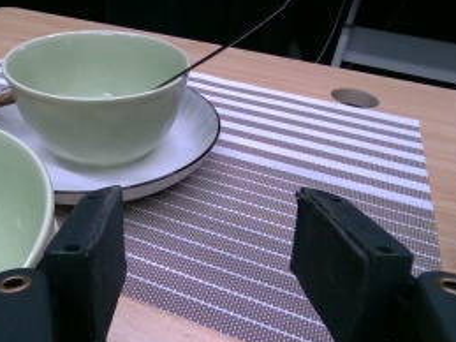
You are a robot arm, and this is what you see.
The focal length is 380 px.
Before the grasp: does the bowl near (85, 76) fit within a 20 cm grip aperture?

yes

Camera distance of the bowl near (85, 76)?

~30.5 cm

